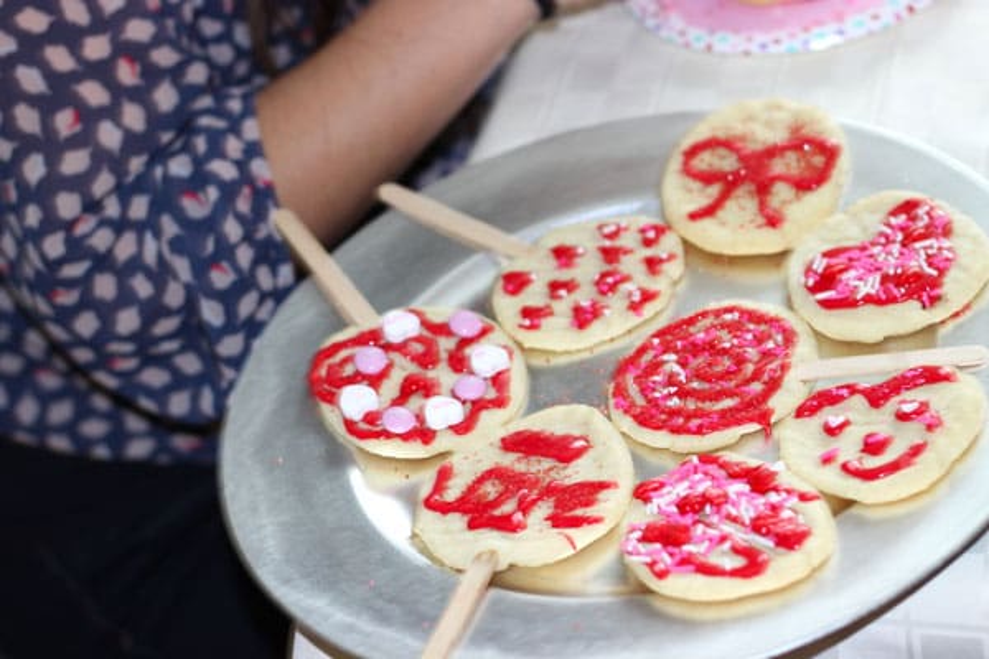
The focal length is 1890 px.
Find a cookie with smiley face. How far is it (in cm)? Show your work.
Position in the image: (884, 434)
Edges: (783, 460), (984, 407)
Apparent span = √((984 − 783)² + (460 − 407)²) = 208 px
Real span ≈ 6.8 cm
Distance from the camera = focal length × real span ÷ apparent span = 1890 × 6.8 ÷ 208 = 61.8 cm
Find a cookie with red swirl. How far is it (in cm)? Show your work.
Position in the image: (711, 376)
Edges: (612, 417), (813, 335)
Apparent span = √((813 − 612)² + (417 − 335)²) = 217 px
Real span ≈ 7.6 cm
Distance from the camera = focal length × real span ÷ apparent span = 1890 × 7.6 ÷ 217 = 66.2 cm
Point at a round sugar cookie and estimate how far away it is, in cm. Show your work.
Position in the image: (417, 381)
Edges: (310, 391), (526, 371)
Apparent span = √((526 − 310)² + (391 − 371)²) = 217 px
Real span ≈ 8.0 cm
Distance from the camera = focal length × real span ÷ apparent span = 1890 × 8.0 ÷ 217 = 69.7 cm
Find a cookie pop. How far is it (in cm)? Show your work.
Position in the image: (567, 274)
Edges: (379, 195), (670, 297)
Apparent span = √((670 − 379)² + (297 − 195)²) = 308 px
Real span ≈ 11.6 cm
Distance from the camera = focal length × real span ÷ apparent span = 1890 × 11.6 ÷ 308 = 71.2 cm
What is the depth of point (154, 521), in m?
0.804
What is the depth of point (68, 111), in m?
0.732
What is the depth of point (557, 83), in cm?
84.0
